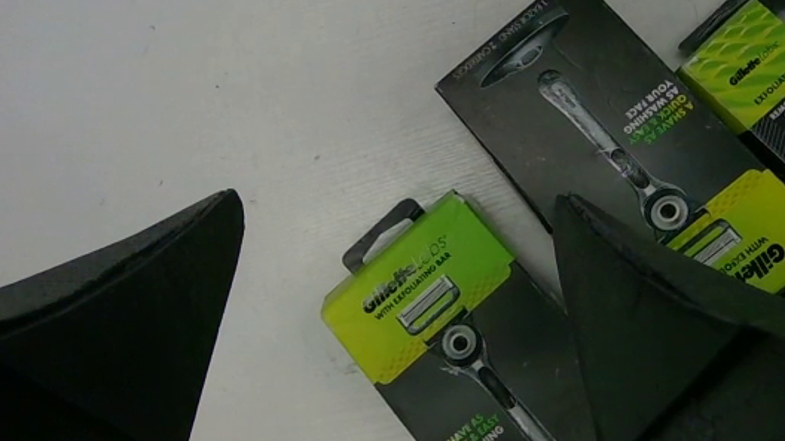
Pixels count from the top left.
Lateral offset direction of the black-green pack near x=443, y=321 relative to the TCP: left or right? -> right
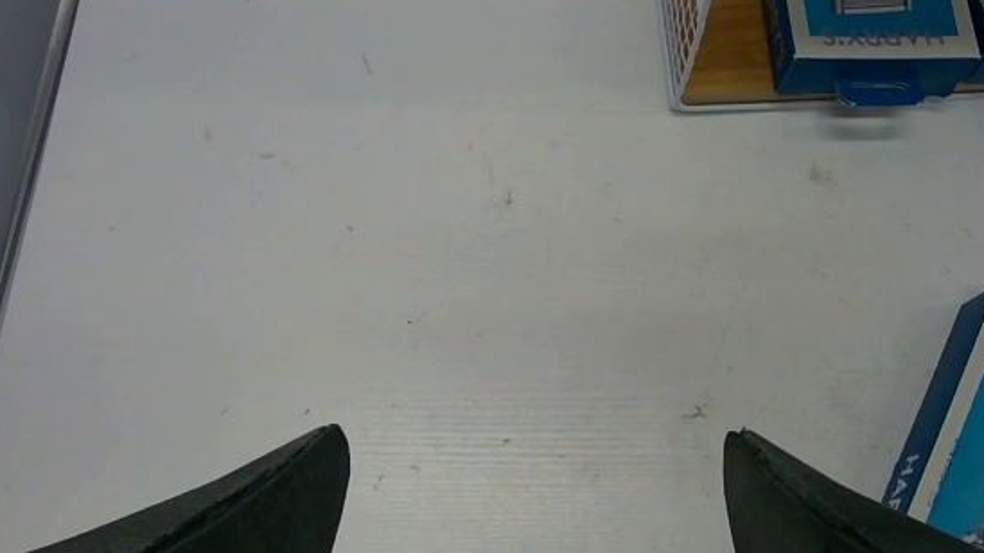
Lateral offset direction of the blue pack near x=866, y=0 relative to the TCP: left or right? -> right
